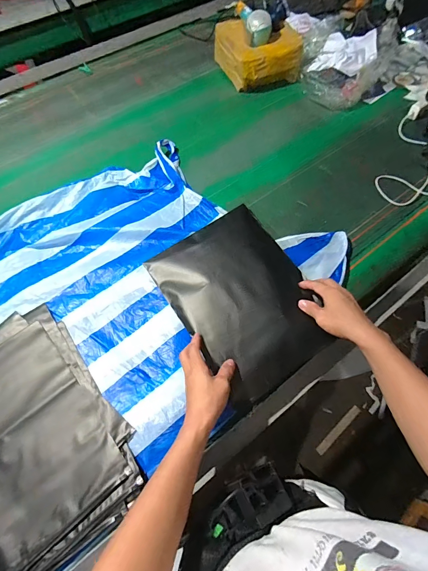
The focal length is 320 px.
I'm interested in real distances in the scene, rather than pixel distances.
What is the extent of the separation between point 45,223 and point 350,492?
4.518 ft

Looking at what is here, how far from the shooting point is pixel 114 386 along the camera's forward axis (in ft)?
1.918

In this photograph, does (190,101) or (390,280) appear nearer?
(390,280)

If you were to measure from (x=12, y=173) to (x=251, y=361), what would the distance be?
83.1cm

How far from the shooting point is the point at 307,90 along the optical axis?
95.4 cm

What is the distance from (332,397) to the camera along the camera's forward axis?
1342 millimetres

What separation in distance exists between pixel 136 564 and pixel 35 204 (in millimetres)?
718

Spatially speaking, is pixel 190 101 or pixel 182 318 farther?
pixel 190 101

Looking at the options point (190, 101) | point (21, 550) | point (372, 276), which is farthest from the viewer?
point (190, 101)

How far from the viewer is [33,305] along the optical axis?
65.9 centimetres

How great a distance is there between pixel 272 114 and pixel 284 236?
16.84 inches

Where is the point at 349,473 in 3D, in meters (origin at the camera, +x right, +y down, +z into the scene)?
(0.526, 0.727, 1.232)

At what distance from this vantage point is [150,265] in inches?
25.64

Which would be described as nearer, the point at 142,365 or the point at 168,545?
the point at 168,545

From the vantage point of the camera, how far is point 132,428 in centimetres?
54.5

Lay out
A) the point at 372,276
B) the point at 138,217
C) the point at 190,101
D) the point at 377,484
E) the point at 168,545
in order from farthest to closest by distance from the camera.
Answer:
the point at 377,484
the point at 190,101
the point at 138,217
the point at 372,276
the point at 168,545

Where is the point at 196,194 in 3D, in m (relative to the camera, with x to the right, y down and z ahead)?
(-0.044, -0.225, 0.785)

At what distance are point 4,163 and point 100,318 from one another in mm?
586

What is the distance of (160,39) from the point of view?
3.922 ft

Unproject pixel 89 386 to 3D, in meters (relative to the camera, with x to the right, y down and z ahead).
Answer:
(-0.230, 0.187, 0.587)

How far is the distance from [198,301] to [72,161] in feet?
2.078

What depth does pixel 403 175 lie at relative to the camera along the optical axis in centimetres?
81.3

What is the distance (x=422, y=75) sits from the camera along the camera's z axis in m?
1.000
